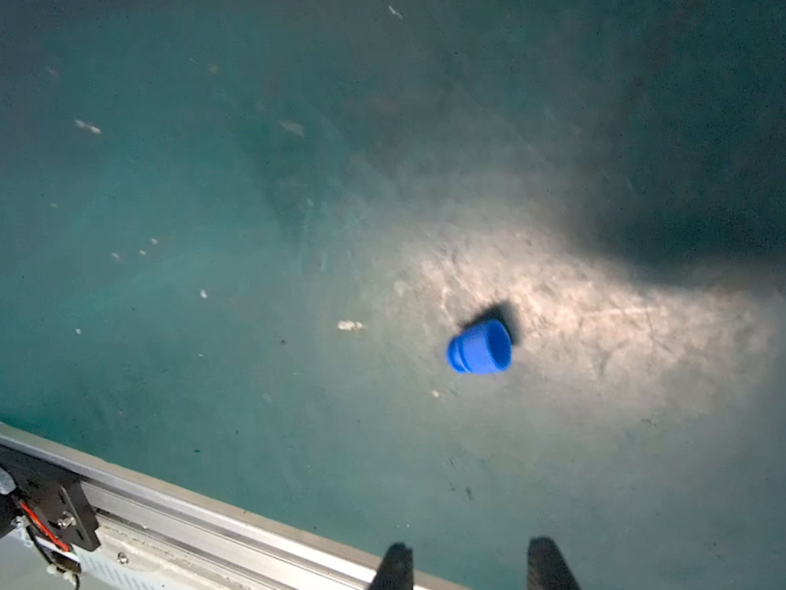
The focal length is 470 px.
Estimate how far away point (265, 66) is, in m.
0.15
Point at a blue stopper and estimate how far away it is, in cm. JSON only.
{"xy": [480, 348], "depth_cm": 15.4}
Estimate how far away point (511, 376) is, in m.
0.16
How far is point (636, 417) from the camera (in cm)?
15.0
